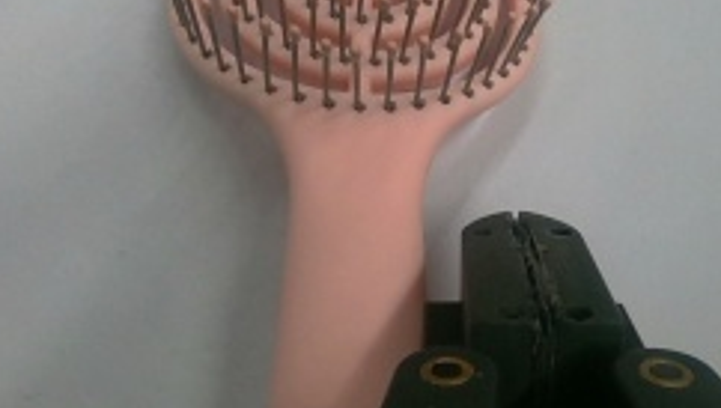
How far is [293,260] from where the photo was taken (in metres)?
0.100

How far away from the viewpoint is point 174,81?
0.134 metres

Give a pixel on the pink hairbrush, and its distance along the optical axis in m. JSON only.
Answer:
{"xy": [356, 64], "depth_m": 0.113}

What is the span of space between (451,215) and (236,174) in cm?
4.2

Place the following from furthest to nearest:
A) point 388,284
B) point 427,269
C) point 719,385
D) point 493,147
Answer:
point 493,147 → point 427,269 → point 388,284 → point 719,385

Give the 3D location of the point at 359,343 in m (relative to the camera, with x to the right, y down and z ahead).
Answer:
(0.000, 0.017, 0.081)

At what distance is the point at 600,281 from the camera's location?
3.19 inches

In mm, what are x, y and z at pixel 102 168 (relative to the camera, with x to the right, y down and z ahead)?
(-47, -6, 128)

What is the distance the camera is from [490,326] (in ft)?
0.243

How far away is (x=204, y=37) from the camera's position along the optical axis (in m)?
0.119

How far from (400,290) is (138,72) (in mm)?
79

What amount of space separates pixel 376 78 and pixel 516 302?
0.051 metres

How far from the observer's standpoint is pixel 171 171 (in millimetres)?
128

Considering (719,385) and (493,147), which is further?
(493,147)

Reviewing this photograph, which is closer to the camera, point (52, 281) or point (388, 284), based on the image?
point (388, 284)

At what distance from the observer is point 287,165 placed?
0.353 ft

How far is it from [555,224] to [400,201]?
24 millimetres

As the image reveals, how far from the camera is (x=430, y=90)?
4.47 inches
